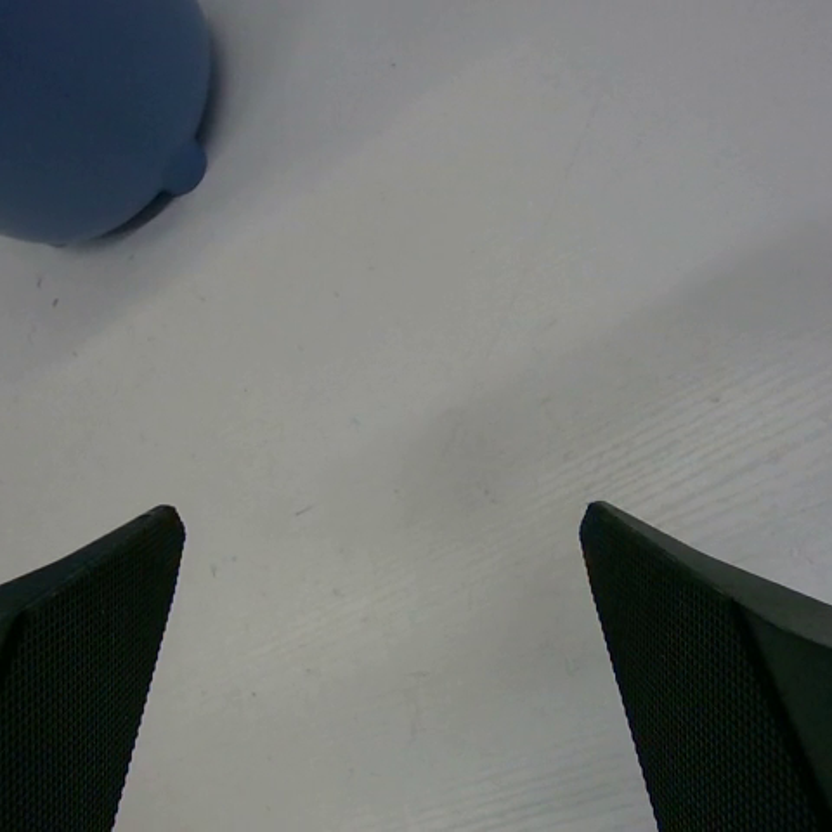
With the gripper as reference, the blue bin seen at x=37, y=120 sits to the left.
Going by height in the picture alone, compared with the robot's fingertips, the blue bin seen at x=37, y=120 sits higher.
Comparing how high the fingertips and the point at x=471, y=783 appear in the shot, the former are higher.
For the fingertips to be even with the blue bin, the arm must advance 24.9 cm.
